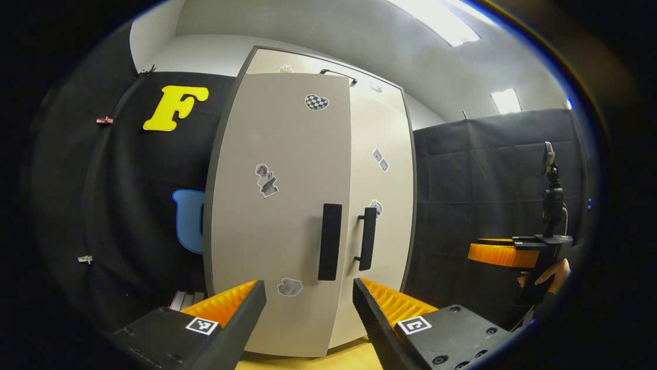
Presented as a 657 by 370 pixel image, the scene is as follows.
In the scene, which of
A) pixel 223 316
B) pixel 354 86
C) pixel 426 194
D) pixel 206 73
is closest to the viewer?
pixel 223 316

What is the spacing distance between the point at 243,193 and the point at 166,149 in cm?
69.0

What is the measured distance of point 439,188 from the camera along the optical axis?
1.195 metres

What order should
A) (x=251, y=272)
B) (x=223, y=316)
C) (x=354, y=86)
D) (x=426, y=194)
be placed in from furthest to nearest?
(x=426, y=194) > (x=354, y=86) > (x=251, y=272) > (x=223, y=316)

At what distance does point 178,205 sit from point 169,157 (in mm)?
253

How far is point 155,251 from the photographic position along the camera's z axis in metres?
0.502

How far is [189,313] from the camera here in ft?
0.202

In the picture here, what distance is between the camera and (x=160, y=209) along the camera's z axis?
556mm

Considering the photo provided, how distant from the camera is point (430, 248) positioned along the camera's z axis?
1127 millimetres

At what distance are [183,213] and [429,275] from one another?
1540 mm

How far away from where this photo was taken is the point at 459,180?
1.080m

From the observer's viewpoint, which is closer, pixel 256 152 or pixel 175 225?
pixel 256 152

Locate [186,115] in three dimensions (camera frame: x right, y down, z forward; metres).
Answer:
(-0.669, -0.394, 0.655)

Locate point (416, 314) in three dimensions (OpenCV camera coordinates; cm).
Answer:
(5.8, 8.8, 7.9)

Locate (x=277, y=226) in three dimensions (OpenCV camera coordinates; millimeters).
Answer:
(-75, 71, 267)

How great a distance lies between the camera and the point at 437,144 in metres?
1.250

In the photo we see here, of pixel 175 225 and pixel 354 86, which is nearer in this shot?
pixel 354 86

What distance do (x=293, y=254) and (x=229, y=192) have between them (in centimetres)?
15.1

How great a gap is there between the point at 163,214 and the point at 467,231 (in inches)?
66.03

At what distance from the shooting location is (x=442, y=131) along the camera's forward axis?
1.221 meters

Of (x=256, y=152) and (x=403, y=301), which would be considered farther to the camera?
(x=256, y=152)

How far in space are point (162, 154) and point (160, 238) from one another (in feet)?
1.395

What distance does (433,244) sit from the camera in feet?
3.657
